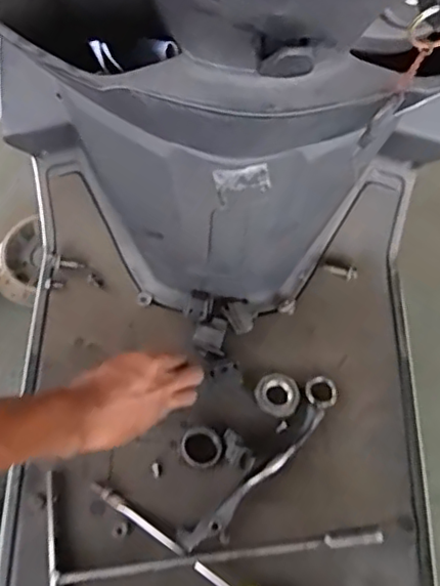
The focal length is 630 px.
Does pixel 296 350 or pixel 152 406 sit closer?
pixel 152 406

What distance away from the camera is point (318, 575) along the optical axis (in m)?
0.615

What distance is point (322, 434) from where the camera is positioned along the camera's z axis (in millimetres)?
677

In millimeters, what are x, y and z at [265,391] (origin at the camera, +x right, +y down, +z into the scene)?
(46, 103, 687)

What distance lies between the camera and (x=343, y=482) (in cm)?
66.2

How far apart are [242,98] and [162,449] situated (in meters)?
0.419

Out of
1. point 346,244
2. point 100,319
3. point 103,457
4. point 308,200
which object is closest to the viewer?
point 308,200

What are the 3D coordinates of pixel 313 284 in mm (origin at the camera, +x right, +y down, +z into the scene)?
(106, -11, 749)

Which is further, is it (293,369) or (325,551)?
(293,369)

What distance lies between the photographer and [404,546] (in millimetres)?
645

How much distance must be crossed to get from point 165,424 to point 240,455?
0.281 ft

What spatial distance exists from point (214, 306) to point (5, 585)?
13.73 inches

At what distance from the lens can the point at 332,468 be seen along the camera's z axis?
0.666 metres

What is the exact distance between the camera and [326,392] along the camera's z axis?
69.3 cm

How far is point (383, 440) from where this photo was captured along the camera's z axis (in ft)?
2.237

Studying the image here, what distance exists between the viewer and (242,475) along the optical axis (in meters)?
0.636

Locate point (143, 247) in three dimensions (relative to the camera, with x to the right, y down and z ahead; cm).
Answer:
(-8.5, -5.1, 68.7)

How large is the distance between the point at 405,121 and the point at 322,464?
1.153ft

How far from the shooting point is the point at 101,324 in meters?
0.716

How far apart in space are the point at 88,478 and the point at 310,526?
221 mm

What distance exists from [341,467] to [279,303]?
18.4 cm

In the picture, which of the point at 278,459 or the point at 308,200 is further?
the point at 278,459

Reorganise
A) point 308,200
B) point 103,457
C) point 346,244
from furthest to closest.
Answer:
point 346,244
point 103,457
point 308,200
